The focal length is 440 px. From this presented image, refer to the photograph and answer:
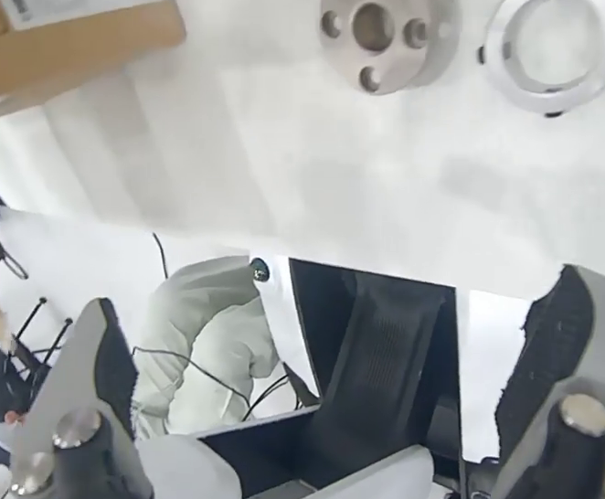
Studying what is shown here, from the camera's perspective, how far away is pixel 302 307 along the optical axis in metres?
0.771

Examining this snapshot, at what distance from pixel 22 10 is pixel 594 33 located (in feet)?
0.859

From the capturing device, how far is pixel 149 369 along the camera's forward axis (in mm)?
977

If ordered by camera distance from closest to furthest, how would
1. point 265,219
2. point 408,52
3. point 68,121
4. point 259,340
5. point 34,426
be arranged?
point 34,426
point 408,52
point 265,219
point 68,121
point 259,340

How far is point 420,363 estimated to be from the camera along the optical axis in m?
0.669

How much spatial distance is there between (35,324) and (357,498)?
385.6cm

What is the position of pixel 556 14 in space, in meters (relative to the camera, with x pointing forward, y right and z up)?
(0.163, 0.096, 0.091)

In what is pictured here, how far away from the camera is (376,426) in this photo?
690 mm

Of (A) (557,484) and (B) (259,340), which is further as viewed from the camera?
(B) (259,340)

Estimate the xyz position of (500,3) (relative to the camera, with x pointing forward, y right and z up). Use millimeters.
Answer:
(174, 79, 100)

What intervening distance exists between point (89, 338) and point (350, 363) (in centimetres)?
69.4

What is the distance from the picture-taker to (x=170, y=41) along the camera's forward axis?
29.4 cm

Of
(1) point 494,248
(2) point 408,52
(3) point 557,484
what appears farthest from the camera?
(1) point 494,248

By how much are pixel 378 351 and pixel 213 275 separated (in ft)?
1.615

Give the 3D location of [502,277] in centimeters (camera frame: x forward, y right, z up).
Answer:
(23.5, 10.9, -1.6)

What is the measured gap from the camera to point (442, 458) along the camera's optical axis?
27.71 inches

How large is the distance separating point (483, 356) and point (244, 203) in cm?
38.2

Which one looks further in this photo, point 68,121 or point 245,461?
point 245,461

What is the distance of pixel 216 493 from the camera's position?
1.312 feet

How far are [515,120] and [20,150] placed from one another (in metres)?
0.671

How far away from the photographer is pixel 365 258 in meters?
0.302

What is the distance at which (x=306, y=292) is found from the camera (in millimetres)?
768

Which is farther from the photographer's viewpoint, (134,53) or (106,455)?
(134,53)
